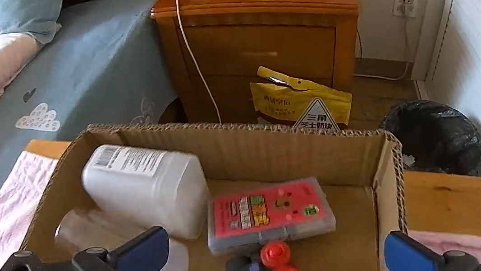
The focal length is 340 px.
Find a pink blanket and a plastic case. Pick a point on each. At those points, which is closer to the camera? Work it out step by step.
Pink blanket: at (7, 219), depth ≈ 27.4 cm
Plastic case: at (285, 211), depth ≈ 23.4 cm
Comparison: 23.4 < 27.4
Closer: plastic case
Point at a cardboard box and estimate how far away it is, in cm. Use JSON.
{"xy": [357, 166], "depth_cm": 24.8}
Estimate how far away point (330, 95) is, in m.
0.760
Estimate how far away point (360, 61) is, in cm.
120.0
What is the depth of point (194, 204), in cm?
22.6
